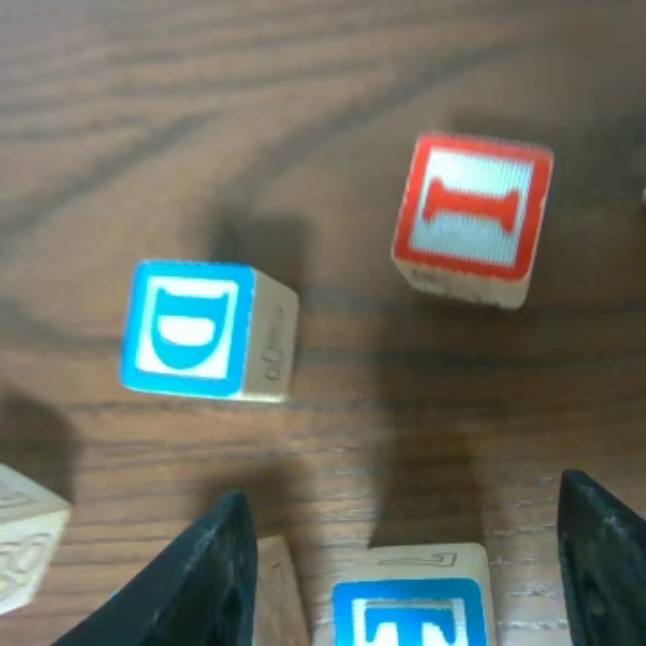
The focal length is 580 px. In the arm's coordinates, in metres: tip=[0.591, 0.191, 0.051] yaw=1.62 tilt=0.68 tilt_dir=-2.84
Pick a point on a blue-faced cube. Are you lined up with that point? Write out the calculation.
Blue-faced cube: pixel (212, 316)
Where the gripper would land if lowered straight down: (430, 506)
Error right in the picture ≈ -0.044 m
Error up in the picture ≈ 0.042 m
Picture right, in the arm's axes = (cos(yaw), sin(yaw)) = (cos(1.62), sin(1.62)) = (-0.049, 0.999)
Picture up, in the arm's axes = (-sin(yaw), cos(yaw)) = (-0.999, -0.049)
Move = error right × picture right + error up × picture up = -0.044 × (-0.049, 0.999) + 0.042 × (-0.999, -0.049) = (-0.040, -0.046) m
Goal = tip + move = (0.591, 0.191) + (-0.040, -0.046) = (0.551, 0.145) m
Distance to move = √((-0.040)² + (-0.046)²) = 0.061 m
Lined up (within 0.02 m)? 0.061 ≥ 0.02, so no
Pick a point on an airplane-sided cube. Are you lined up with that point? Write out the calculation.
Airplane-sided cube: pixel (469, 230)
Where the gripper would land if lowered straight down: (430, 506)
Error right in the picture ≈ 0.013 m
Error up in the picture ≈ 0.058 m
Picture right, in the arm's axes = (cos(yaw), sin(yaw)) = (cos(1.62), sin(1.62)) = (-0.049, 0.999)
Picture up, in the arm's axes = (-sin(yaw), cos(yaw)) = (-0.999, -0.049)
Move = error right × picture right + error up × picture up = 0.013 × (-0.049, 0.999) + 0.058 × (-0.999, -0.049) = (-0.059, 0.010) m
Goal = tip + move = (0.591, 0.191) + (-0.059, 0.010) = (0.532, 0.201) m
Distance to move = √((-0.059)² + 0.010²) = 0.060 m
Lined up (within 0.02 m)? 0.060 ≥ 0.02, so no
